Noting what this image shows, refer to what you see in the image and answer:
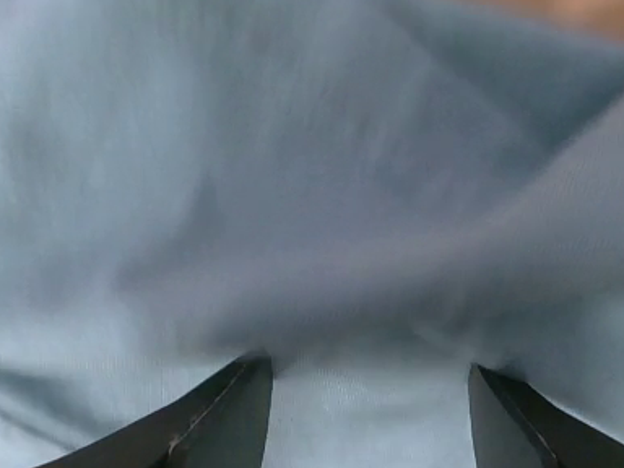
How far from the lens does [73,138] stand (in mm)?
140

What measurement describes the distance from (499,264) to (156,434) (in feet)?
0.246

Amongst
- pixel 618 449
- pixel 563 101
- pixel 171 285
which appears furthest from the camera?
pixel 171 285

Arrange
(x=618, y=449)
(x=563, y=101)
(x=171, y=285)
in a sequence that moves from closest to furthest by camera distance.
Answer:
(x=618, y=449) → (x=563, y=101) → (x=171, y=285)

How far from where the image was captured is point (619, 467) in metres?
0.074

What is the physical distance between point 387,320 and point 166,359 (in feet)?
0.180

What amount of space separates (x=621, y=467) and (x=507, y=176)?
0.067m

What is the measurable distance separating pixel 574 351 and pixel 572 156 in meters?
0.045

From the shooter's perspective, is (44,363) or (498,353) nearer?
(498,353)

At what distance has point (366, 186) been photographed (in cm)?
13.4

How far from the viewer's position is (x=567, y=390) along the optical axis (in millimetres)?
139

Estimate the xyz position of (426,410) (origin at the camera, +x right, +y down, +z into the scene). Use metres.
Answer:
(0.028, 0.043, 0.151)

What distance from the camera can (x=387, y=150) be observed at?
130 millimetres

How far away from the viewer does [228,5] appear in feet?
0.407

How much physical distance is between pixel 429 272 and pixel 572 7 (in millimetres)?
57

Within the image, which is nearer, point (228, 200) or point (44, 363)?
point (228, 200)

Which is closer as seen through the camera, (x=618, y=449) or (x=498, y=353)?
(x=618, y=449)

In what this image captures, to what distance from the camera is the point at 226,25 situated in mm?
126

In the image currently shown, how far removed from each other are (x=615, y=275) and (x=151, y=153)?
0.099 meters

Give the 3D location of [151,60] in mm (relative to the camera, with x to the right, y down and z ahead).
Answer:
(-31, -33, 130)

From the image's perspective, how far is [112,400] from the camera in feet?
0.536

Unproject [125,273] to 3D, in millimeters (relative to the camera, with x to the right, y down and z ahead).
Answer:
(-42, 9, 150)

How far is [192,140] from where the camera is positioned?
0.136m
